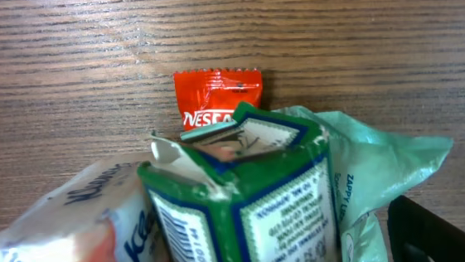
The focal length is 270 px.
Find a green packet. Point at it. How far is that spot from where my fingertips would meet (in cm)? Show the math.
Where the fingertips would meet: pixel (258, 212), depth: about 9.5 cm
Green packet: pixel (238, 183), depth: about 4.7 cm
Forward = object depth - fingertip depth = 4.7 - 9.5 = -4.8 cm
Right of the fingertips: about -0.3 cm
Down from the fingertips: about -2.2 cm
Straight-line distance = sqrt(forward^2 + right^2 + down^2) = sqrt((-4.8)^2 + (-0.3)^2 + (-2.2)^2) = 5.3 cm
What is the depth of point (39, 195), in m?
0.124
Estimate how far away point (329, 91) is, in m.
0.111
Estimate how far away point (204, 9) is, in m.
0.104
